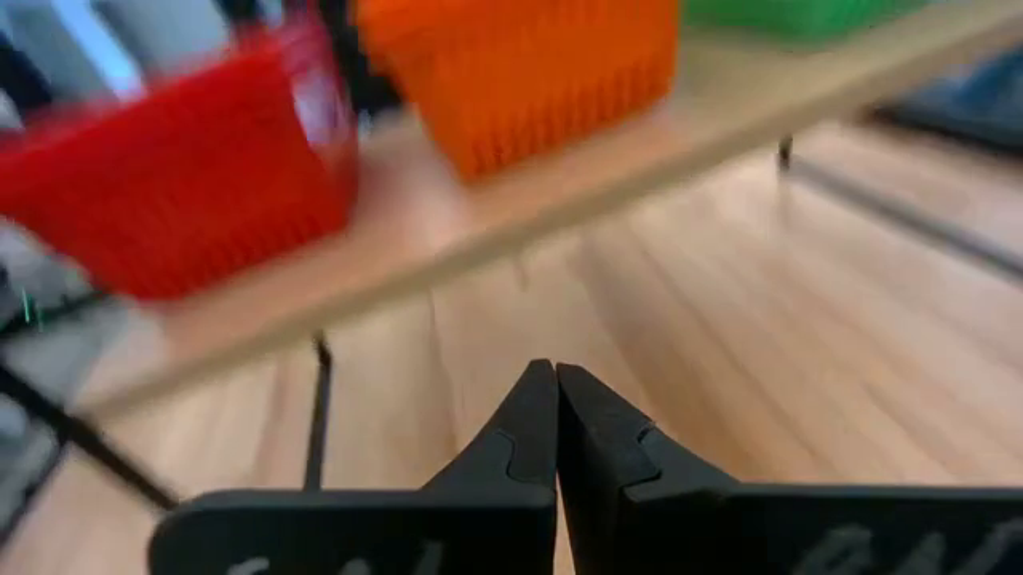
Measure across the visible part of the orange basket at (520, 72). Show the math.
Actual size ≈ 10.3 cm
Edges: (400, 89), (668, 89)
Size in pixels = 668 − 400 = 268 px
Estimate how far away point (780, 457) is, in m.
0.231
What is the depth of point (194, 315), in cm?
19.7
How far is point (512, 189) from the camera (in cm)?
19.4
